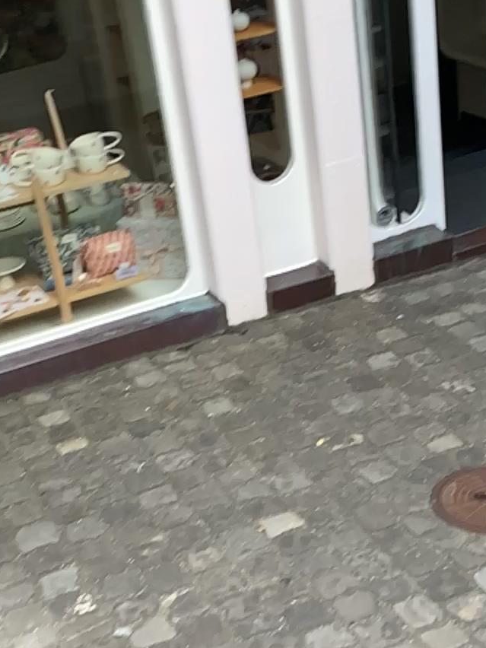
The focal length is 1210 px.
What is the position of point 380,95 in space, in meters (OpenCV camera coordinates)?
(0.46, -0.76, 4.03)

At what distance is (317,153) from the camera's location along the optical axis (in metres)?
3.83

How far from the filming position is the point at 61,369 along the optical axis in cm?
372

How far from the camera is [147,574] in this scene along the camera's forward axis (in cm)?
275

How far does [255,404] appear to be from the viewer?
3465mm

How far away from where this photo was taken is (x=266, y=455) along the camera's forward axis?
3201 millimetres

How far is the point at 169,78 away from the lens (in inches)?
140

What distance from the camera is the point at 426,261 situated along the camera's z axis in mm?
4210

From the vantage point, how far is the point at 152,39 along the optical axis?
3508 millimetres

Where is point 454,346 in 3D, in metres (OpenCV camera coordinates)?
(0.64, 0.07, 3.66)

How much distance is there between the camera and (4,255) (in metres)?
4.34

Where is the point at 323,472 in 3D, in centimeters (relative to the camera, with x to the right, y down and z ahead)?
(21, 38, 309)
